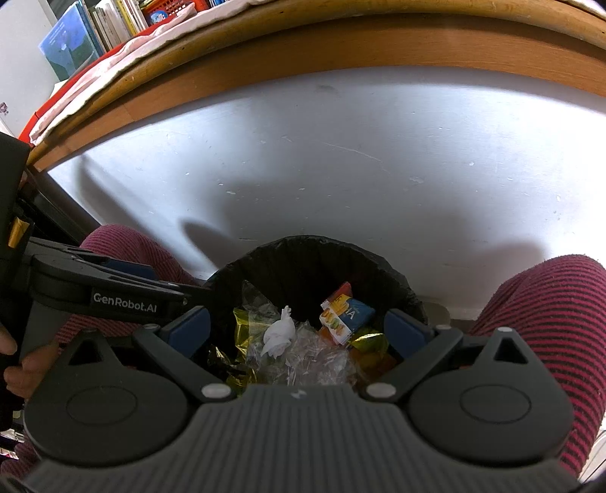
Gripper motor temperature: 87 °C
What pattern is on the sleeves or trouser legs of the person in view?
The fabric has thin dark and reddish-pink stripes.
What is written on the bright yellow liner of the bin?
The bin liner is black, not yellow.
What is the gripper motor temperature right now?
87 °C
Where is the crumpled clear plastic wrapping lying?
In a bin with other trash.
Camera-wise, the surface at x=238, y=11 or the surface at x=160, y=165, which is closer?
Closer: the surface at x=238, y=11
